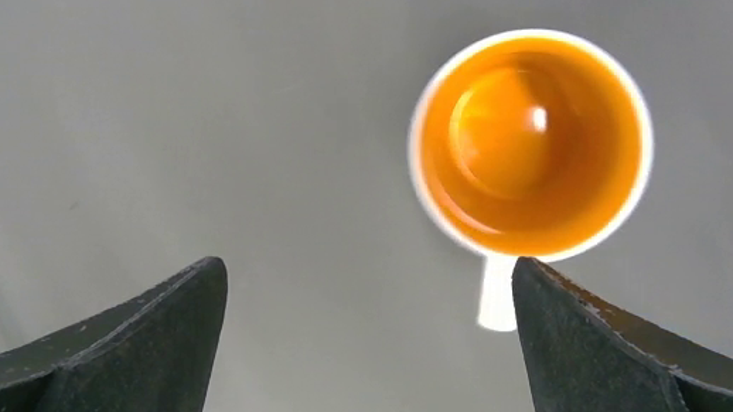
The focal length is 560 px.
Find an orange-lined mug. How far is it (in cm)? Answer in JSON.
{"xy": [531, 139], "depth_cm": 31.4}
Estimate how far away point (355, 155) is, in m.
0.342
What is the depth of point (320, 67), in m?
0.337
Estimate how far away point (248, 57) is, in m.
0.345
